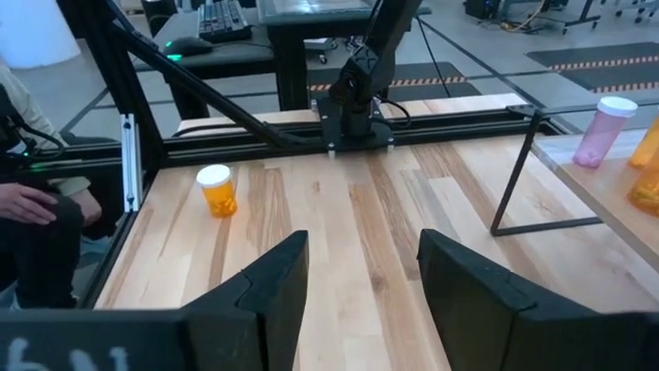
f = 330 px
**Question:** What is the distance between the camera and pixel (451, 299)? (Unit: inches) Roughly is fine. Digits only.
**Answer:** 3

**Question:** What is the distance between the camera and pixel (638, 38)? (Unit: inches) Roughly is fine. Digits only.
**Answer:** 147

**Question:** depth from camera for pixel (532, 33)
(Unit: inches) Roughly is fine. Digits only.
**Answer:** 158

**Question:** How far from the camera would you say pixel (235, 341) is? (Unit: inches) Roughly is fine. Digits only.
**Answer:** 2

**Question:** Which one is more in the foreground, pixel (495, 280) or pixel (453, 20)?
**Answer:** pixel (495, 280)

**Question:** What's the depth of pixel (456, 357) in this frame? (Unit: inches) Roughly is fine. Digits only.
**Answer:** 3

